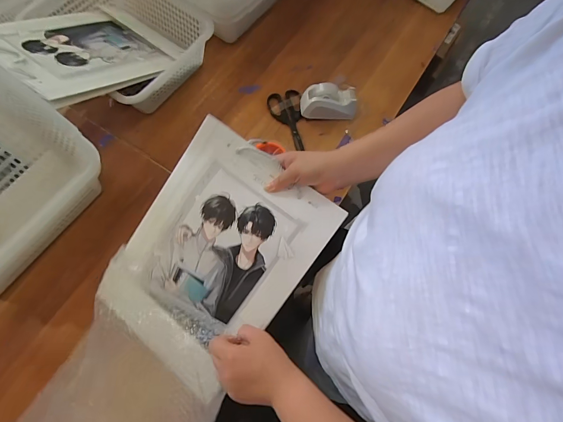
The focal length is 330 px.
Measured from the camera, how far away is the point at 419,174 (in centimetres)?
25.9

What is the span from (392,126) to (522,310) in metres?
0.327

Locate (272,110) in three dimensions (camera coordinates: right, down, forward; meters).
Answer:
(-0.021, -0.231, 0.757)

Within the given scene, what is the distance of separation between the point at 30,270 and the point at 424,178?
0.690m

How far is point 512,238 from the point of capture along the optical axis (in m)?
0.185

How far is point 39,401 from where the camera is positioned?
54.6 centimetres

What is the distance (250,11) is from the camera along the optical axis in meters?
0.726

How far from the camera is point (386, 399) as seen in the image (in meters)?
0.231

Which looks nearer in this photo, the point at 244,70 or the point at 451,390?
the point at 451,390

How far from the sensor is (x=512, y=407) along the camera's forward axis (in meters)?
0.165

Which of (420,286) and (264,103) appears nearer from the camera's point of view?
(420,286)

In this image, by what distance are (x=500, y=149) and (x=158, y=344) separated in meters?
0.499

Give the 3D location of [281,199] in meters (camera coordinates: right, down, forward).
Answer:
(0.000, -0.017, 0.485)

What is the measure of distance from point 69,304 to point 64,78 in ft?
1.322

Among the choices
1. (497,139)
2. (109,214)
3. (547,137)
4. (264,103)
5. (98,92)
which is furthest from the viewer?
(264,103)

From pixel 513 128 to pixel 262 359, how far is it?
0.351 m

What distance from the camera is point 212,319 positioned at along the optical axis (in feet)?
1.500

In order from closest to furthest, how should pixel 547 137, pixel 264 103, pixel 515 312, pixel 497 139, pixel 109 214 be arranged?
pixel 515 312, pixel 547 137, pixel 497 139, pixel 109 214, pixel 264 103

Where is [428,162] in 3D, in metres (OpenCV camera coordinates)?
(0.116, -0.038, 0.261)

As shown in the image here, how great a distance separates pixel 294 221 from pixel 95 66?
0.506 metres

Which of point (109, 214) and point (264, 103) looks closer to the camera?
point (109, 214)

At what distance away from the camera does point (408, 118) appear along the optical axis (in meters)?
0.449

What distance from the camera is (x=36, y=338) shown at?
22.78 inches
